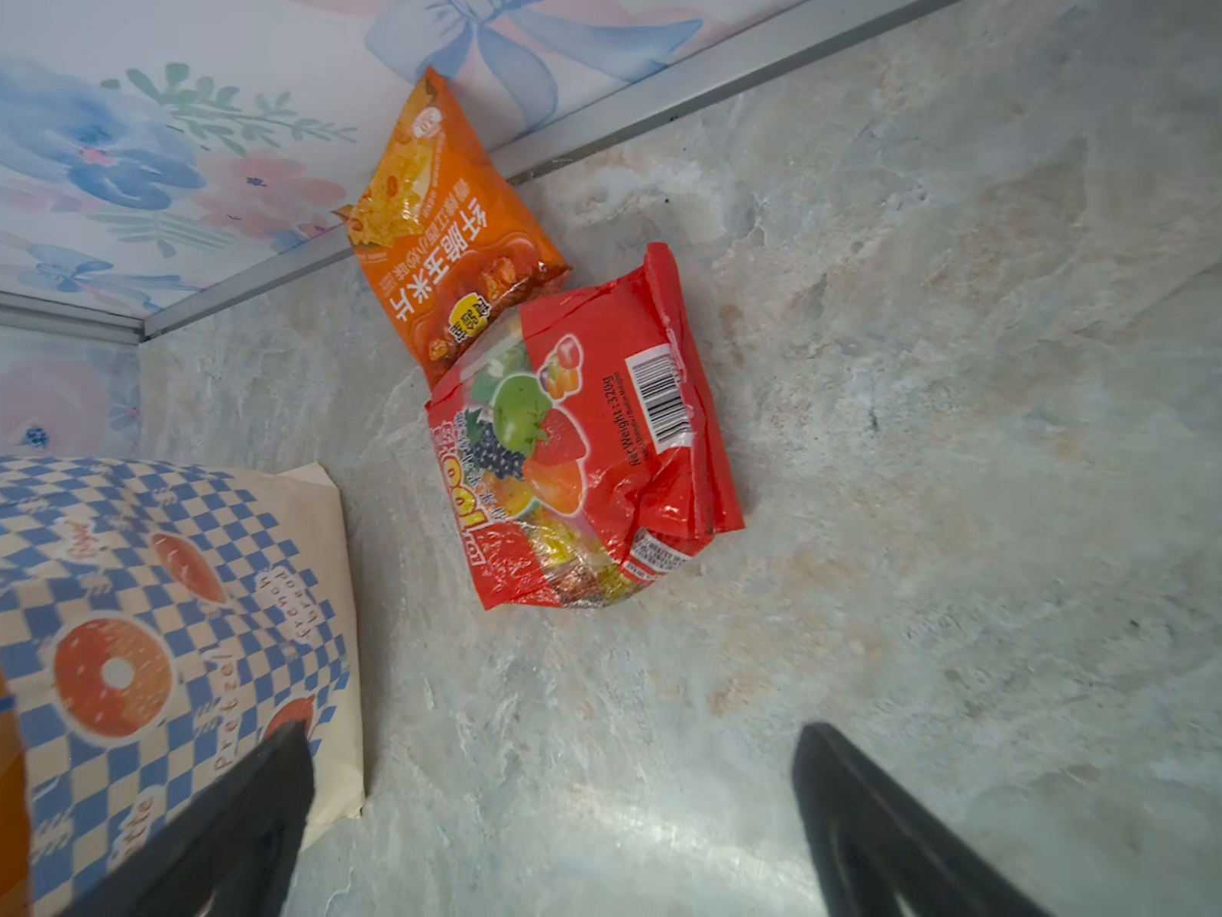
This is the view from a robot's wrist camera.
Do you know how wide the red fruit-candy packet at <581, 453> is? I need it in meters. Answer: I'd say 0.152 m.
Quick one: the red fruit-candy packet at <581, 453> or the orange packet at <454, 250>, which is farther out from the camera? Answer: It's the orange packet.
